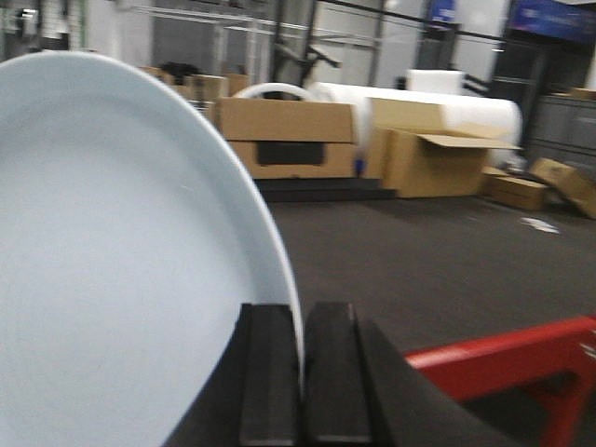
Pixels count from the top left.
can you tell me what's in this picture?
a big white curved object is close to the camera at the dark gripper, with a red bar, a dark floor, and blurry cardboard boxes in the background.
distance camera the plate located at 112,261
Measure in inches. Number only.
7
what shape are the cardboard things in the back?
boxy, rectangular
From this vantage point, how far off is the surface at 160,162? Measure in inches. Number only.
6
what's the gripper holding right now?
a smooth white rounded object
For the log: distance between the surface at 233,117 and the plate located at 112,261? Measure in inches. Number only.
48
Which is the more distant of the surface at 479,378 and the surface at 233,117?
surface at 233,117
